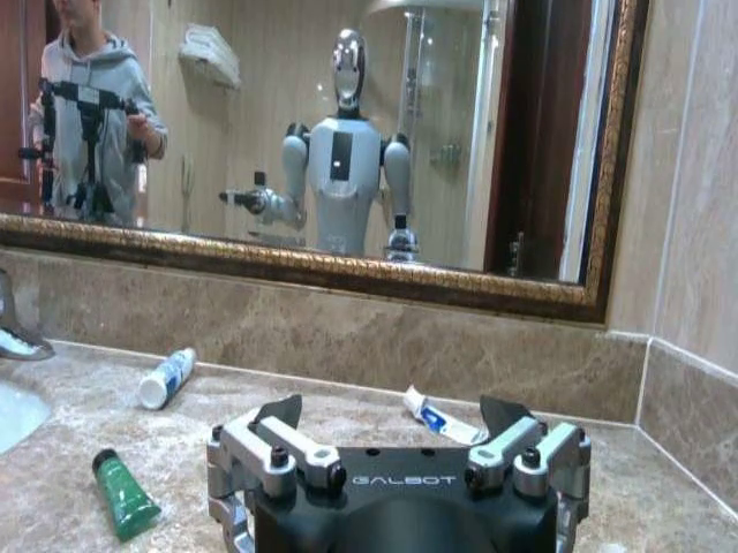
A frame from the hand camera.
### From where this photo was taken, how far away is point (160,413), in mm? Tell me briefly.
The distance from the camera to point (160,413) is 529 mm.

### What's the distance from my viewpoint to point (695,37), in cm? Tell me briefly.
Relative to the camera, point (695,37) sits at a depth of 56.4 cm.

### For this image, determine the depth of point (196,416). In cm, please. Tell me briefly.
Point (196,416) appears at a camera distance of 53.1 cm.

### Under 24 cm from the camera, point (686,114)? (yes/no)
No.

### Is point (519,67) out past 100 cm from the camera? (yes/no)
Yes.

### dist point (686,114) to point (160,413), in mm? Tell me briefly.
Point (686,114) and point (160,413) sit about 850 mm from each other.

